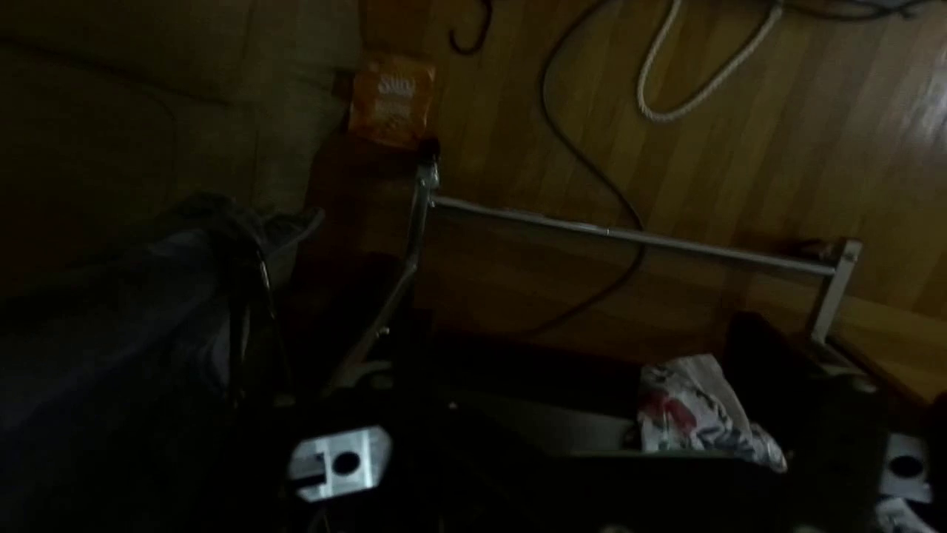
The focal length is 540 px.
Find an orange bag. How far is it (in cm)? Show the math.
Position in the image: (393, 87)
Endpoints: (384, 143), (398, 56)
Apparent size = √((398 − 384)² + (143 − 56)²) = 88 px
Real size ≈ 14.2 cm
Distance from the camera = focal length × real size ÷ apparent size = 540 × 14.2 ÷ 88 = 87.1 cm
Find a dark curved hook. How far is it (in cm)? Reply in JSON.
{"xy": [471, 50], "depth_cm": 89.1}
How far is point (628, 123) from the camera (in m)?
0.917
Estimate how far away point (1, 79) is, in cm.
52.1
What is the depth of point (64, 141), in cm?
53.4
